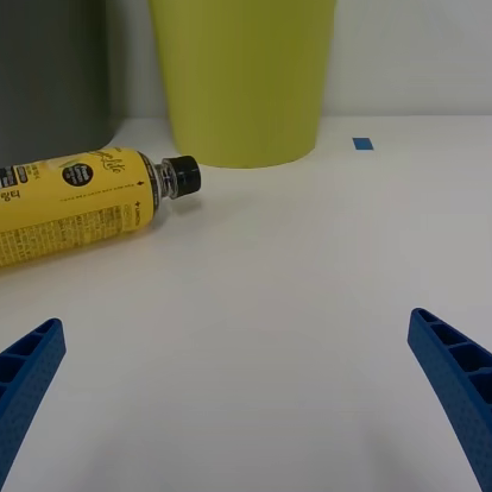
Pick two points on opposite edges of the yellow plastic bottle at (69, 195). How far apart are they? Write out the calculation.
Real size ≈ 6.1 cm
Edges: (61, 158), (81, 245)
Size in the image = √((81 - 61)² + (245 - 158)²) = 89 px
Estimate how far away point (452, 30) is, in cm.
56.5
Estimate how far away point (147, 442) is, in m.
0.200
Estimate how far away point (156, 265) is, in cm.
31.9
